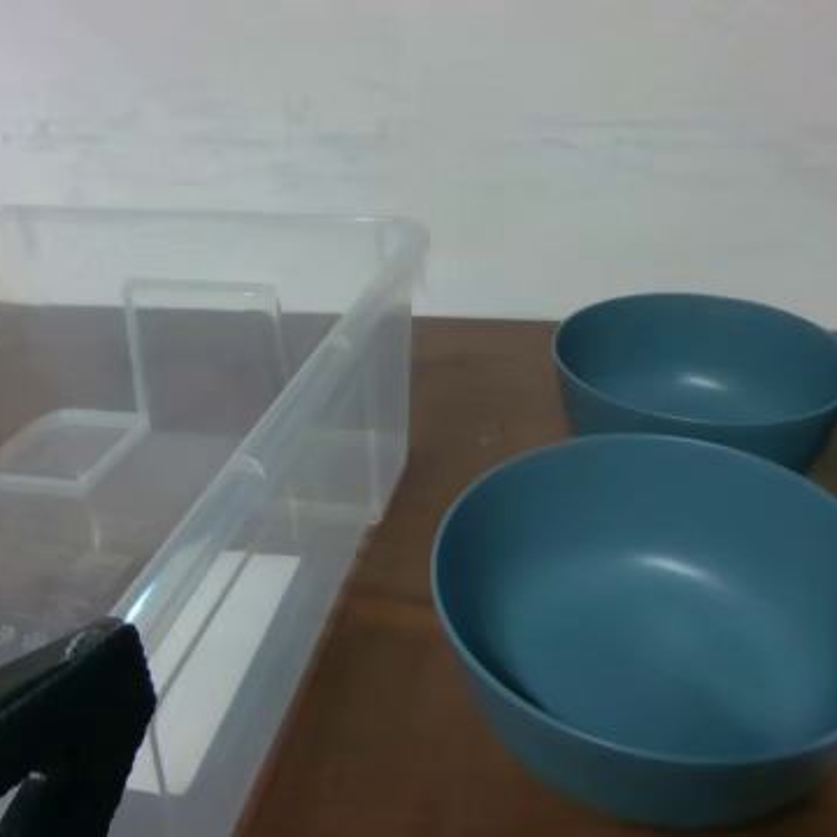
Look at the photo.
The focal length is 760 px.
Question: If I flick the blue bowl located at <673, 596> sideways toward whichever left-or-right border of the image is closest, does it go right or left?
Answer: right

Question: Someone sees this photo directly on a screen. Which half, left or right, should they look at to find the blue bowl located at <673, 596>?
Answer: right

